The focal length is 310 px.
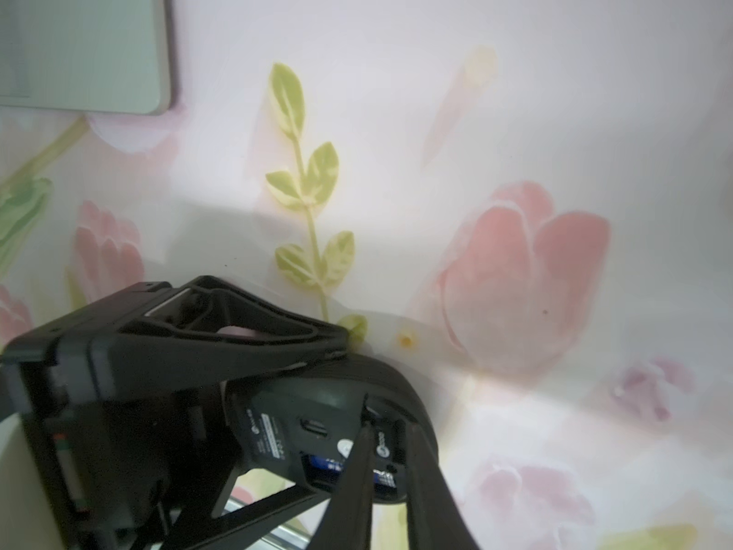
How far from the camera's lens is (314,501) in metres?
0.13

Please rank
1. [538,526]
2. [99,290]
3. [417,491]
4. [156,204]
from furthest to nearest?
[99,290]
[156,204]
[538,526]
[417,491]

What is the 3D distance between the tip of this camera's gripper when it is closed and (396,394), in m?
0.02

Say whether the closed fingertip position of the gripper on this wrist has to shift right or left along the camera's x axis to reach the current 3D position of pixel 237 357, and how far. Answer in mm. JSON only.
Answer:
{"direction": "left", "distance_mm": 53}

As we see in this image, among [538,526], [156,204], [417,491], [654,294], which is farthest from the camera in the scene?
[156,204]

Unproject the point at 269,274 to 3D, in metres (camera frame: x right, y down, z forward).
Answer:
(-0.045, 0.000, 0.150)

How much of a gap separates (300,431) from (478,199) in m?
0.11

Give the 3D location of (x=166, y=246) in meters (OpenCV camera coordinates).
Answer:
(-0.105, -0.014, 0.170)

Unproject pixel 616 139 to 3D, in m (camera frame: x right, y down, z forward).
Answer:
(0.078, -0.040, 0.090)

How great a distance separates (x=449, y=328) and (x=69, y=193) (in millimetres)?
222

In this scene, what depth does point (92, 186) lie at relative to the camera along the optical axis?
0.18 m

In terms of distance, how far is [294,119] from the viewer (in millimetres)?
127

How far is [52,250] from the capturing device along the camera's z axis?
207mm

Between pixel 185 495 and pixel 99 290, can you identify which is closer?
pixel 185 495

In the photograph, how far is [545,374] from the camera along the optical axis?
0.380 feet

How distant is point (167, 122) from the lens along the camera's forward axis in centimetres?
14.9

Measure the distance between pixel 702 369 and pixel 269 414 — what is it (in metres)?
0.16

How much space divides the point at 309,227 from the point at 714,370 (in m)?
0.15

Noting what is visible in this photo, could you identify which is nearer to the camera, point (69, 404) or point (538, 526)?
point (69, 404)

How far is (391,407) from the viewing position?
10.8cm

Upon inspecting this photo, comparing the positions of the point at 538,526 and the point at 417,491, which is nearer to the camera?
the point at 417,491

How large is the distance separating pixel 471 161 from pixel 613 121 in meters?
0.04

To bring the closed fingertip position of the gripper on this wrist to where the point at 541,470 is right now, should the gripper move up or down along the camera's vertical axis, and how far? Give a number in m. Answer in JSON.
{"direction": "down", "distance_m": 0.028}

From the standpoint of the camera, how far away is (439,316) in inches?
4.93

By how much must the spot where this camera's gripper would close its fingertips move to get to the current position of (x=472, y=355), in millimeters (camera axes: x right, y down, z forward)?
(37, -18, 28)

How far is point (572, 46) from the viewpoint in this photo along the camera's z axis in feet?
0.29

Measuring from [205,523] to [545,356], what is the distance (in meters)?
0.15
